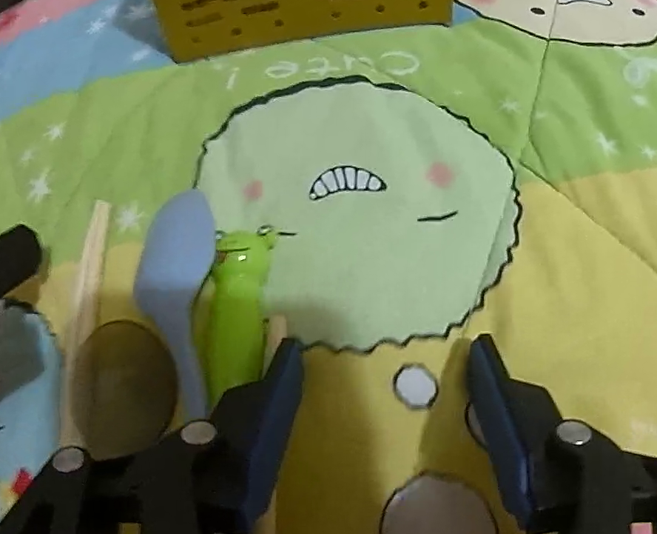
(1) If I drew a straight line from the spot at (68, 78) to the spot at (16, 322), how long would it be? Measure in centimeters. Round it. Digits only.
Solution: 16
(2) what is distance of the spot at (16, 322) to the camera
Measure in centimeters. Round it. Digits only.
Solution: 15
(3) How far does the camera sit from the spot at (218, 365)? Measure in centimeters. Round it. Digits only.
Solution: 12
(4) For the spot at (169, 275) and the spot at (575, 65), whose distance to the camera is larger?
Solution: spot at (575, 65)
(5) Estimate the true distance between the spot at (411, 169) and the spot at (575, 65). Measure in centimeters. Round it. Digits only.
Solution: 10
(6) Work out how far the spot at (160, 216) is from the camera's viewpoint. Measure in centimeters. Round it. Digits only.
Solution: 15
